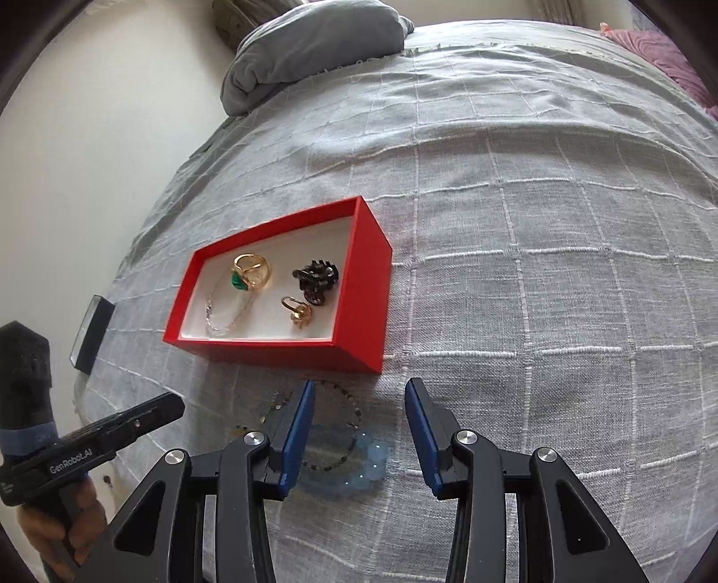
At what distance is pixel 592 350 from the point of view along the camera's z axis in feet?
0.38

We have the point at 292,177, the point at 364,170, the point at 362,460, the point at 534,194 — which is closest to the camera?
the point at 362,460

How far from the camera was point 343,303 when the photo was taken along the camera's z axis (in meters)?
0.13

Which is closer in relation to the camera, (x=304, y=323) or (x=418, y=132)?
(x=304, y=323)

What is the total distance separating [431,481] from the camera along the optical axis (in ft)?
0.23

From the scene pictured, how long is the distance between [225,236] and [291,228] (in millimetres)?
193

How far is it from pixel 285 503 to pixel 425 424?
0.13 metres

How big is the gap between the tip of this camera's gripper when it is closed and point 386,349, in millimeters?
48

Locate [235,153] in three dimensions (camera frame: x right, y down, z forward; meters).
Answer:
(-0.264, -0.343, 0.469)

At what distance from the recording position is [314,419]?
0.17m

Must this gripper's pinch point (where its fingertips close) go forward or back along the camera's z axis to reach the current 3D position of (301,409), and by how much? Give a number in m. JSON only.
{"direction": "back", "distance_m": 0.033}

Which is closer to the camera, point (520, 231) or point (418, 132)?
point (520, 231)

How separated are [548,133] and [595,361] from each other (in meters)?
0.21

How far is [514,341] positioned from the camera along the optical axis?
0.14 m

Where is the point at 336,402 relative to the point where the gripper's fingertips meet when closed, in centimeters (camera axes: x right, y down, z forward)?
(-1.6, 1.9, 4.1)

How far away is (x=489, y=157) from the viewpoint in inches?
7.88

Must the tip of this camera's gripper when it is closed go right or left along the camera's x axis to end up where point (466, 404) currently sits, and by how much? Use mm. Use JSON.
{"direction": "right", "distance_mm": 57}

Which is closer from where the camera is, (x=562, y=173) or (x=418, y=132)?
(x=562, y=173)

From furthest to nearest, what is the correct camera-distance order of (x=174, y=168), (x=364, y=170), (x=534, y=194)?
(x=174, y=168)
(x=364, y=170)
(x=534, y=194)

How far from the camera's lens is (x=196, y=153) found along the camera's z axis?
706 mm

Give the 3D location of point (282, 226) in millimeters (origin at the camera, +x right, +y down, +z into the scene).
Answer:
(-56, -64, 187)

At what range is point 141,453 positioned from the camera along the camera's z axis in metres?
0.24

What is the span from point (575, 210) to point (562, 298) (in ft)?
0.26

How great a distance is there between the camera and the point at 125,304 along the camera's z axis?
42.4 centimetres

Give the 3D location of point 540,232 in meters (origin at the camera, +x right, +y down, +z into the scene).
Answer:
(0.126, -0.059, 0.158)

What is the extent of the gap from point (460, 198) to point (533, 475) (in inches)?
7.83

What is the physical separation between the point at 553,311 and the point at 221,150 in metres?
0.71
